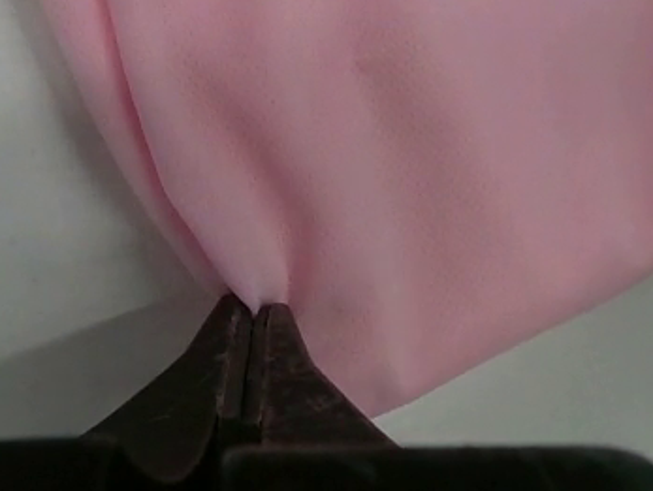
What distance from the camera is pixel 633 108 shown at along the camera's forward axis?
0.623ft

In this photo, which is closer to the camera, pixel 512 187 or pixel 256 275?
pixel 256 275

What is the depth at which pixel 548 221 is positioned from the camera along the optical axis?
17.7 centimetres

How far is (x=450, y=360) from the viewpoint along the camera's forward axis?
0.559 feet

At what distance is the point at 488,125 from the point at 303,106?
0.045 m

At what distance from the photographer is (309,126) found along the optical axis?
0.494 ft

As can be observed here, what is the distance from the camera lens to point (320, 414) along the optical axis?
0.088 meters

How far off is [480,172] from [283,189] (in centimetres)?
4.7

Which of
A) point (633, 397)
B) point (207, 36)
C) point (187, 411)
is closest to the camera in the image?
point (187, 411)

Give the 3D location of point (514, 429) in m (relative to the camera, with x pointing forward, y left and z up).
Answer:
(0.214, -0.054, -0.053)

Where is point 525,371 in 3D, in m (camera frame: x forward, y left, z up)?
(0.213, -0.057, -0.036)

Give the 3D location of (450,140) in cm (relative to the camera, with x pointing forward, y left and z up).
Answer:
(16.4, -2.7, 2.3)

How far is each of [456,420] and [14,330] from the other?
0.118m

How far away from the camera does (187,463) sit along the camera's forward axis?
0.070m

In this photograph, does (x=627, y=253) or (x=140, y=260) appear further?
(x=627, y=253)

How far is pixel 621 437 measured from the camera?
238 millimetres

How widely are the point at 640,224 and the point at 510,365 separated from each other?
0.052 metres

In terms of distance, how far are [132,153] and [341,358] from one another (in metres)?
0.061

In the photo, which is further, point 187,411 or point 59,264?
point 59,264

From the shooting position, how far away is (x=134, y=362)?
0.155m

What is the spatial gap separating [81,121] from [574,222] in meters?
0.116

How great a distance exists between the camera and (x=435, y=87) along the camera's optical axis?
0.529 feet

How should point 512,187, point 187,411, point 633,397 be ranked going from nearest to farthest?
1. point 187,411
2. point 512,187
3. point 633,397
